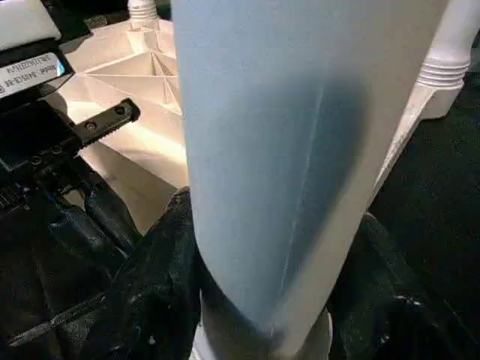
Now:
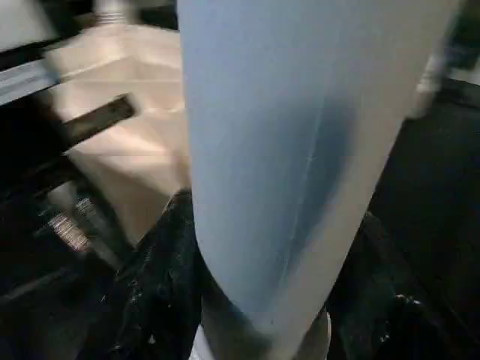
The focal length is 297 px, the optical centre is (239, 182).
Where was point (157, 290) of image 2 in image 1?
on the gripper
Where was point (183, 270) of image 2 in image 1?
on the gripper
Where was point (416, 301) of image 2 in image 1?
on the gripper
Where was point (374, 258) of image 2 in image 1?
on the gripper
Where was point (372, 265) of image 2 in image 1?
on the gripper
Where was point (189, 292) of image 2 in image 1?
on the gripper
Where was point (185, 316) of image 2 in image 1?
on the gripper
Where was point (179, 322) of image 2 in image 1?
on the gripper
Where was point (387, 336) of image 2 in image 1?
on the gripper
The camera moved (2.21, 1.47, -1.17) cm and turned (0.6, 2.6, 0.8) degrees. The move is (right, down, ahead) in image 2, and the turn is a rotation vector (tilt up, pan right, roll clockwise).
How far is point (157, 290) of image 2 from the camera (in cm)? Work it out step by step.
In image 1: it moves with the camera, so can't triangulate
Depth by eye ≈ 5.8 cm
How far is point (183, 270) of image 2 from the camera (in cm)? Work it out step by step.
In image 1: it moves with the camera, so can't triangulate
Depth by eye ≈ 6.5 cm
